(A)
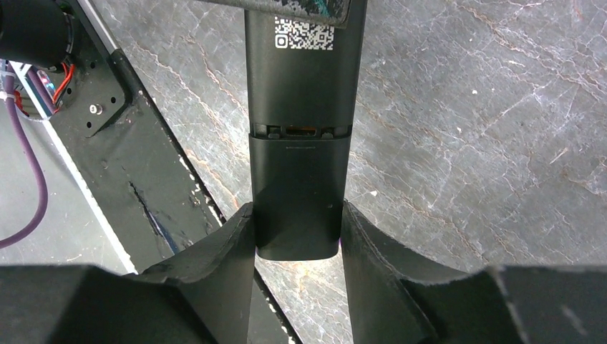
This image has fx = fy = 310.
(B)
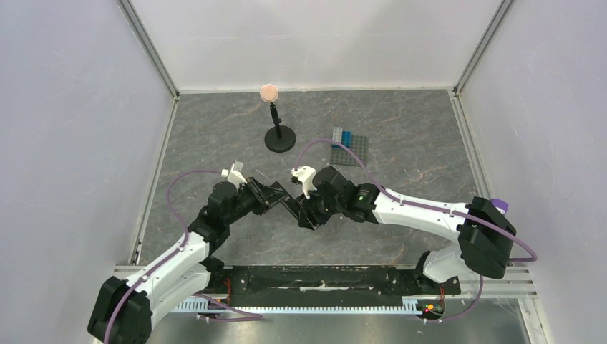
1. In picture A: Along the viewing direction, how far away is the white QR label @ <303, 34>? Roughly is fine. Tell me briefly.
It's 0.10 m away.
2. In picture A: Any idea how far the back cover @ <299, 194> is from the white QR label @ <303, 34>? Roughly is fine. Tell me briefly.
0.06 m
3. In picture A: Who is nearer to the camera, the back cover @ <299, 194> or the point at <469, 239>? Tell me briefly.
The back cover @ <299, 194> is closer.
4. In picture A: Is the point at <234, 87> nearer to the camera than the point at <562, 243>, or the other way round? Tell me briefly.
The point at <562, 243> sits closer.
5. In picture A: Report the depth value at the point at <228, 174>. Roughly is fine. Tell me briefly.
0.27 m.
